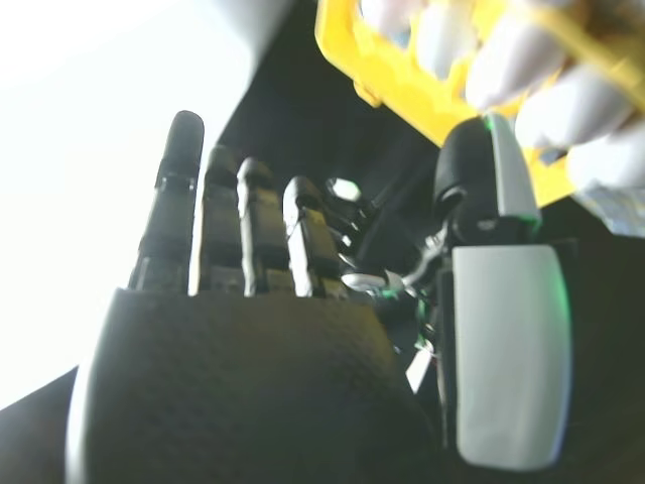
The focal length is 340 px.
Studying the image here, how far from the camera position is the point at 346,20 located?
310 mm

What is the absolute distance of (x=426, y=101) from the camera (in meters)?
0.33

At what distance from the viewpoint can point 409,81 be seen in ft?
1.07

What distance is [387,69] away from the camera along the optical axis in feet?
1.08

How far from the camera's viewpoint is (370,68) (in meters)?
0.33

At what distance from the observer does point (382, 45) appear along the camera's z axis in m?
0.32

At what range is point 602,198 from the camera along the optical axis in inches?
14.70
